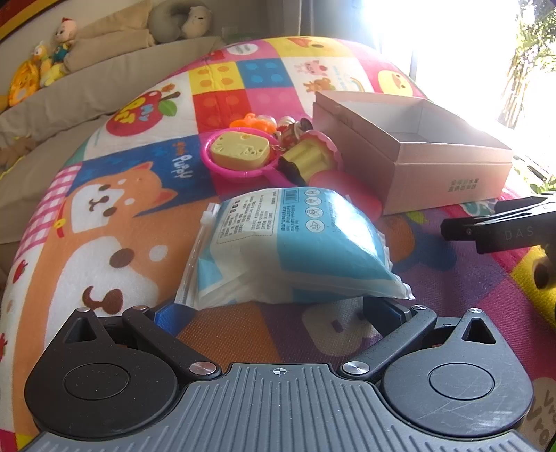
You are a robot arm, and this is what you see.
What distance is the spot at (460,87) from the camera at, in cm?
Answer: 167.8 cm
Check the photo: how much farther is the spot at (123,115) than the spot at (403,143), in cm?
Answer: 19.1 cm
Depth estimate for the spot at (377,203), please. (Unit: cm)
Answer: 20.2 cm
